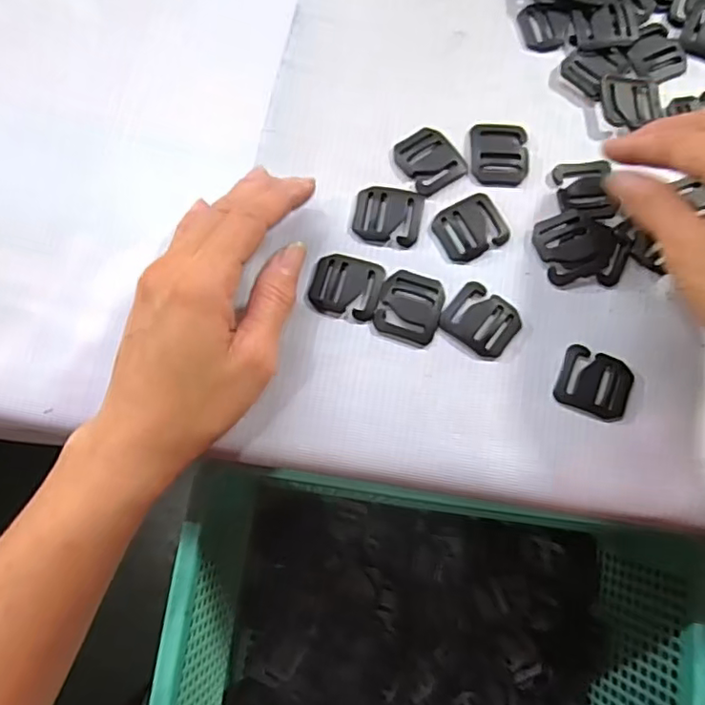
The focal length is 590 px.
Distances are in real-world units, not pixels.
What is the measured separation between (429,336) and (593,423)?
0.290 feet

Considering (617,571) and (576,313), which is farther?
(617,571)

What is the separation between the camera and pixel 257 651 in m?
0.41

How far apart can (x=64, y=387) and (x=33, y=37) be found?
21.0 cm

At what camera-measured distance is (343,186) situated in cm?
31.4

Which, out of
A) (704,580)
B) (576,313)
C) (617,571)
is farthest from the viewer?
(617,571)

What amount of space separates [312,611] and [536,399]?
8.88 inches

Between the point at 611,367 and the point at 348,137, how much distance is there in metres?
0.18

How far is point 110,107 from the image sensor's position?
1.106ft

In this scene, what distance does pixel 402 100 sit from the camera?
13.09 inches

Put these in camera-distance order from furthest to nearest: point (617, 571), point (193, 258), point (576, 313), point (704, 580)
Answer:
point (617, 571) > point (704, 580) > point (576, 313) > point (193, 258)

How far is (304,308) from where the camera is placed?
0.974 ft

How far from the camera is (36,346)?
295 millimetres

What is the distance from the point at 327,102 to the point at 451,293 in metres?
0.13

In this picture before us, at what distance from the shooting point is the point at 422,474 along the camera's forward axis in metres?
0.29

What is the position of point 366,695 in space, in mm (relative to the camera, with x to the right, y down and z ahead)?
(9, 226, 388)

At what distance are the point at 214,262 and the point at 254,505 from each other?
0.23m

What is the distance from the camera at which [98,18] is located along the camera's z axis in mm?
348

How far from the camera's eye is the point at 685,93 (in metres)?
0.33

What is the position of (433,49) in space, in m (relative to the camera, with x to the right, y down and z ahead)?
(0.046, -0.174, 0.341)

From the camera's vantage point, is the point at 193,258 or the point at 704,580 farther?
the point at 704,580

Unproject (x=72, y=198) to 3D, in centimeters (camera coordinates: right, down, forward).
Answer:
(-15.2, -8.3, 32.3)
